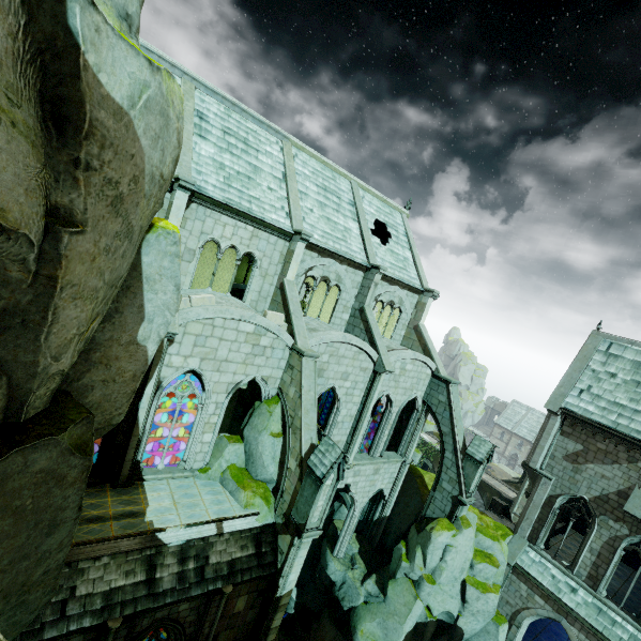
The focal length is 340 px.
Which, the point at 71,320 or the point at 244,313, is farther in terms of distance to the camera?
the point at 244,313

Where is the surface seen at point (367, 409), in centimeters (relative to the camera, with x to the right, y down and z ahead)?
(262, 502, 1932)

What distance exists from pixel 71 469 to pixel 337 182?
2178cm

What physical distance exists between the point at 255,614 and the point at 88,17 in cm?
1826

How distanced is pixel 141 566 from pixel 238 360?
7.55 meters

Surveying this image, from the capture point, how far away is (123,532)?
35.2 feet

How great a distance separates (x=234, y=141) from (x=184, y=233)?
642cm

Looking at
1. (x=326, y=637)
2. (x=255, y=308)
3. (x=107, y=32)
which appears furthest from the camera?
(x=326, y=637)

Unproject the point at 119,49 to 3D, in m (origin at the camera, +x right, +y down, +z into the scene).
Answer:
(-2.93, -3.93, 4.99)

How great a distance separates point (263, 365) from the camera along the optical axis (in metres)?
15.1

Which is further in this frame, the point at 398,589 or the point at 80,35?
the point at 398,589

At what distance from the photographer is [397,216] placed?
1080 inches

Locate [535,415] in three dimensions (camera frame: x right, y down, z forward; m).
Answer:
(46.91, 20.84, 75.45)

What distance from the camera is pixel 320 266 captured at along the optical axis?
19.6m

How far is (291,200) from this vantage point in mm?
18607

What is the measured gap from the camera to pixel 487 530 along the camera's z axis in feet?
69.6

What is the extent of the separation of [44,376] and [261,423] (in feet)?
34.3

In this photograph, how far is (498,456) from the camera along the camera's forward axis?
7618 cm

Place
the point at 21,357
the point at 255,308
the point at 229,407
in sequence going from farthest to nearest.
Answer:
1. the point at 229,407
2. the point at 255,308
3. the point at 21,357

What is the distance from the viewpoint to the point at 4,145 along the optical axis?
4.09 meters

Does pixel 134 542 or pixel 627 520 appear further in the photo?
pixel 627 520

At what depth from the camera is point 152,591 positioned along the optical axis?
10656mm

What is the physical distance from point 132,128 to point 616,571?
35.7m
